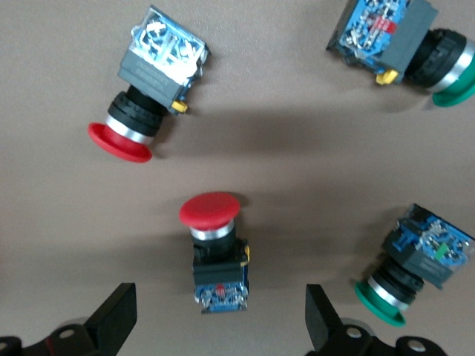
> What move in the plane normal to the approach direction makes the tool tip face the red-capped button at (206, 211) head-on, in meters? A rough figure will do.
The move is 0.01 m left and 0.04 m up.
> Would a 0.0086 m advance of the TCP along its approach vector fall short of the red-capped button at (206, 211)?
Yes
